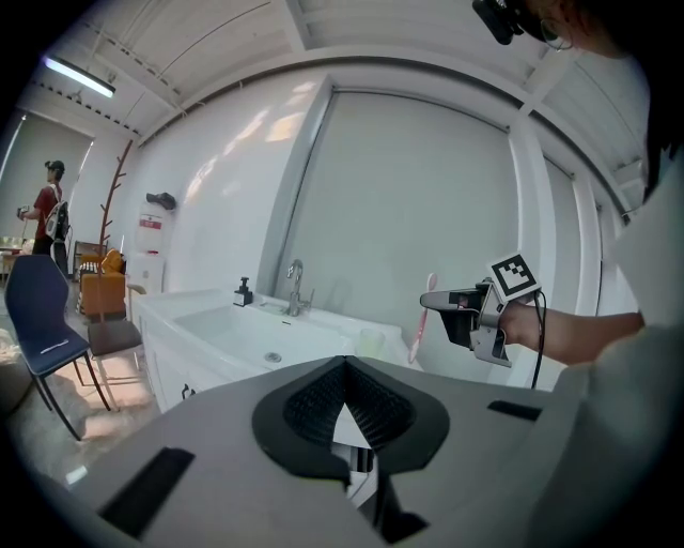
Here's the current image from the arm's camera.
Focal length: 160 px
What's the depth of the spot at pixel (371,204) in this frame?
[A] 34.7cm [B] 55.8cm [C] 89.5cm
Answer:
C
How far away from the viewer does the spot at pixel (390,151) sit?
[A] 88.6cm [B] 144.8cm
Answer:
A
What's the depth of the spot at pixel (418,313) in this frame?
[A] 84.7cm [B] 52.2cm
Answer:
A
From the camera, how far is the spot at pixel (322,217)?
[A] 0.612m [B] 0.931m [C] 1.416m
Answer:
B
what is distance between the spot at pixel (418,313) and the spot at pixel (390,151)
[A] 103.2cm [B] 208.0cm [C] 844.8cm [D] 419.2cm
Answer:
A
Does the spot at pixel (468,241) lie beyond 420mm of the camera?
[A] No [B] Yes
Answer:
B
